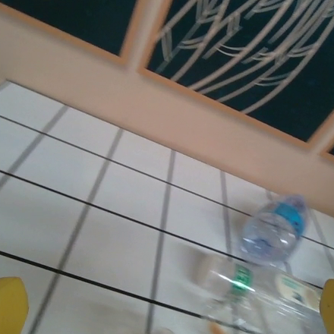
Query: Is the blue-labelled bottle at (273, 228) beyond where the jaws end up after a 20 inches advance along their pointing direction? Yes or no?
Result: no
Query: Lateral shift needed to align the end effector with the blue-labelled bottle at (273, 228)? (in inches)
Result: 5.0 to the right
